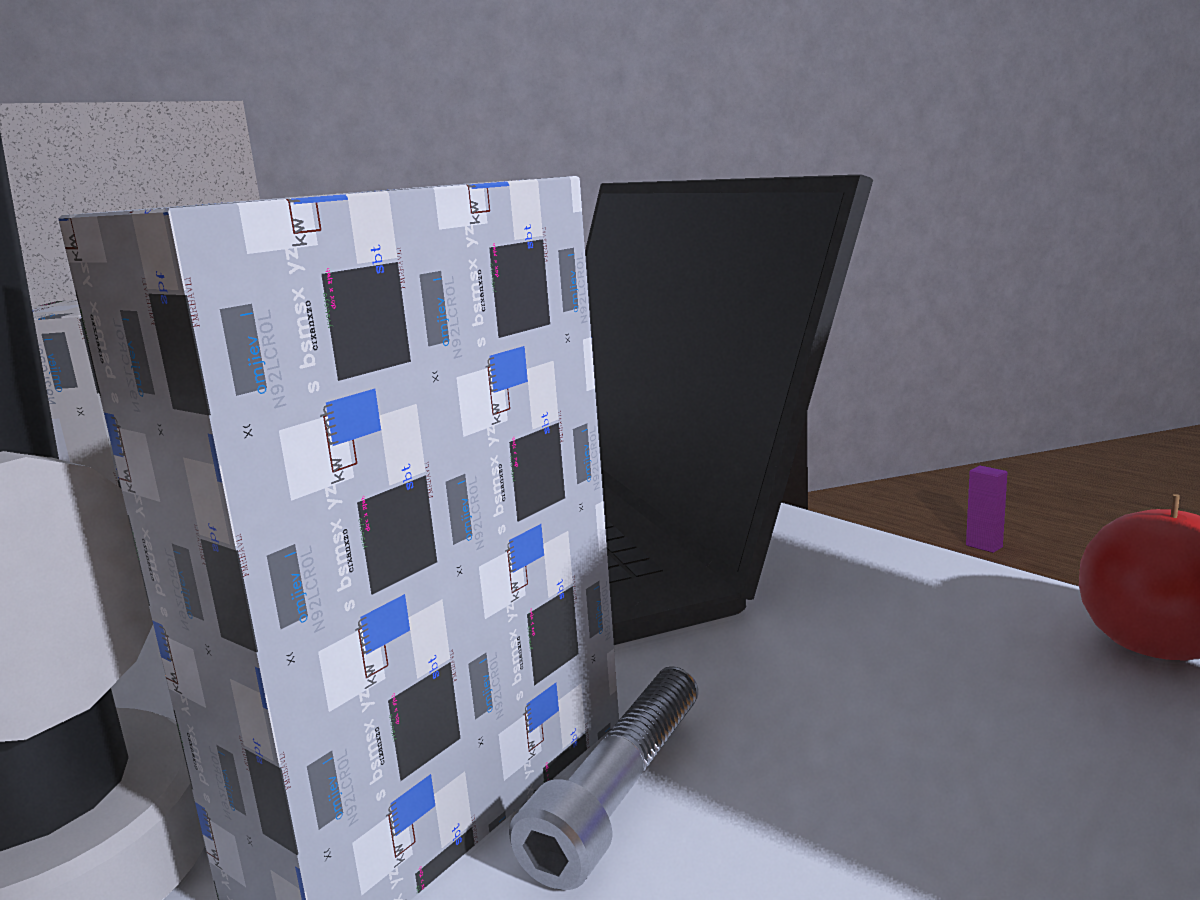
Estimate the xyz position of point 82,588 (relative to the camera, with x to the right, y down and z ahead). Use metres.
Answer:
(-0.160, 0.043, 0.285)

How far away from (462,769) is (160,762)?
0.369 feet

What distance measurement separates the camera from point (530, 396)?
0.324 metres

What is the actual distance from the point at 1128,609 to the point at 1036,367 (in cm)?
317.0

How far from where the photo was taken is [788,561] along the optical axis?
0.544 meters

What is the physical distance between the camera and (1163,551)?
15.41 inches

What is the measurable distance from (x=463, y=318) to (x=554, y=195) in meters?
0.061

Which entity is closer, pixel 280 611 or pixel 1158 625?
pixel 280 611

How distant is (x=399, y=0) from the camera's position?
2.397 m

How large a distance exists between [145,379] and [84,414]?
344mm

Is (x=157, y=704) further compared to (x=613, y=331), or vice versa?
(x=613, y=331)

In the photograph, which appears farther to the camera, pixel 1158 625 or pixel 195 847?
pixel 1158 625

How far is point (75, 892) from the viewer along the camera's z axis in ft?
0.937

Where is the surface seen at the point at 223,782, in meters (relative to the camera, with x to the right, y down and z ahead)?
(-0.116, 0.103, 0.284)

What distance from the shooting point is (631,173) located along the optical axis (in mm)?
2682

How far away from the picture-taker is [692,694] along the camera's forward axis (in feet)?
1.258

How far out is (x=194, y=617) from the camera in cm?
26.5
